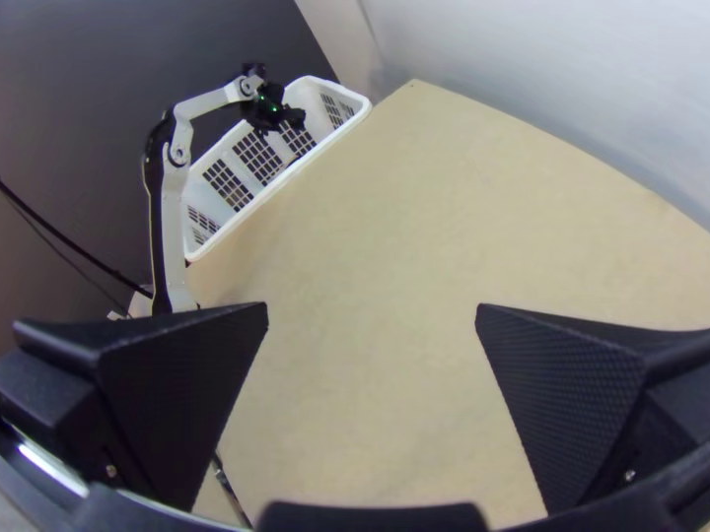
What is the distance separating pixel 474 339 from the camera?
1.281 ft

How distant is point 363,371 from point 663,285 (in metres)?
0.413

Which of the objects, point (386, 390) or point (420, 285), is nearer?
point (386, 390)

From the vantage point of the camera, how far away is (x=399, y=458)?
0.357 metres

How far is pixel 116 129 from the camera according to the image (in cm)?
112.9

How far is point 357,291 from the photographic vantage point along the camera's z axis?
1.623ft

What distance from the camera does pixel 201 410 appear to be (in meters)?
0.071

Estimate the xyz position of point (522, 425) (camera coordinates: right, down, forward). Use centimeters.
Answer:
(4.5, 4.5, 7.8)

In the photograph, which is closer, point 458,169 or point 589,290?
point 589,290

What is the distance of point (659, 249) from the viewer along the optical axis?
315 millimetres

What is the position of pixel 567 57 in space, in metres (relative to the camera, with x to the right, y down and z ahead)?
(0.377, -0.361, 0.428)

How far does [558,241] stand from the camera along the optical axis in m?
0.394

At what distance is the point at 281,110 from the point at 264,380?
0.593 metres

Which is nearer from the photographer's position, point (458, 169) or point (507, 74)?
point (458, 169)

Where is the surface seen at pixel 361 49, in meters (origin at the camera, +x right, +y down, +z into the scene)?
(0.014, -0.792, 1.064)

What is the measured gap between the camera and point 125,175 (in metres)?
1.281

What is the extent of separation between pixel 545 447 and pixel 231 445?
1.680 feet

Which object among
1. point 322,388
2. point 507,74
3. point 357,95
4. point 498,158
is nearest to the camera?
point 322,388

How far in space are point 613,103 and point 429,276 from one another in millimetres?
455

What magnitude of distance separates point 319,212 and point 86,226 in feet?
4.733

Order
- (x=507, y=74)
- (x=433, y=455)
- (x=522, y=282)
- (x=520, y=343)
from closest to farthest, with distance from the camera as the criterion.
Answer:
1. (x=520, y=343)
2. (x=433, y=455)
3. (x=522, y=282)
4. (x=507, y=74)

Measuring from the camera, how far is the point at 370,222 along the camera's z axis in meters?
0.546

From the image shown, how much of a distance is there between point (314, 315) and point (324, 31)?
125.5 centimetres
